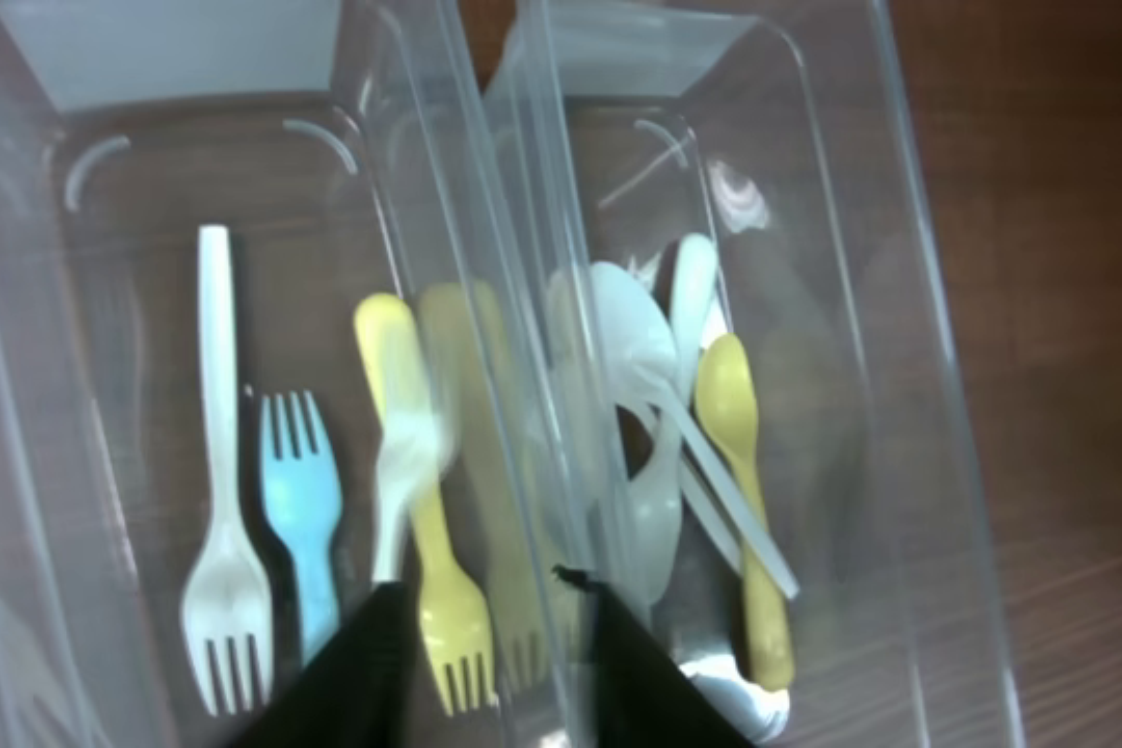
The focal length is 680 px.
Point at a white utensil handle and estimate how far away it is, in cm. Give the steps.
Position in the image: (215, 239)
Opposite edges: (213, 227), (224, 528)
Apparent size = sqrt((224 - 213)**2 + (528 - 227)**2) = 301 px
True size ~ 10.5 cm
Distance = focal length * true size / apparent size = 680 * 10.5 / 301 = 23.7 cm
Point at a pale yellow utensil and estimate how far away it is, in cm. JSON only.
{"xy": [728, 397], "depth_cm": 29.0}
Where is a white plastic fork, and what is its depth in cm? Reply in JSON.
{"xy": [229, 593], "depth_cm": 22.6}
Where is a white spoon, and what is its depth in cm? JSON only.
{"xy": [638, 352], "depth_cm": 27.1}
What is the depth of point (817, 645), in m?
0.312
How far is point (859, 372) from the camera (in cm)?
33.3
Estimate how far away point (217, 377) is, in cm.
23.3
